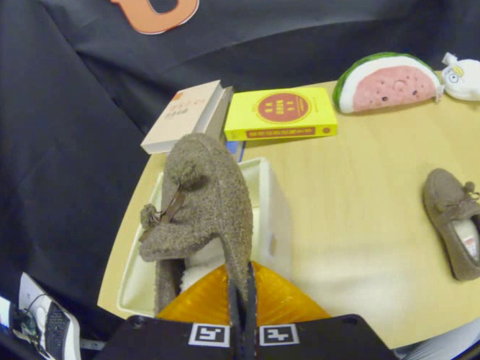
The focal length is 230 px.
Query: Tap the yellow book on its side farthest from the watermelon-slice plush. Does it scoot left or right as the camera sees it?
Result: Right.
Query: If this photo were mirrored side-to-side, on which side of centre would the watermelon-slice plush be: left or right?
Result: Left.
